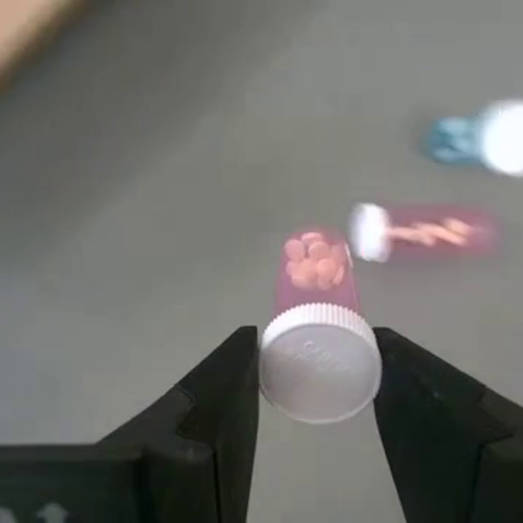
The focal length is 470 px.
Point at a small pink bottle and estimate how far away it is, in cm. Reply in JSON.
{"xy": [318, 356], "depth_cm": 9.2}
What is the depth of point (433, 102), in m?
0.229
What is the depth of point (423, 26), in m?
0.219
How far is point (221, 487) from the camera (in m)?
0.067
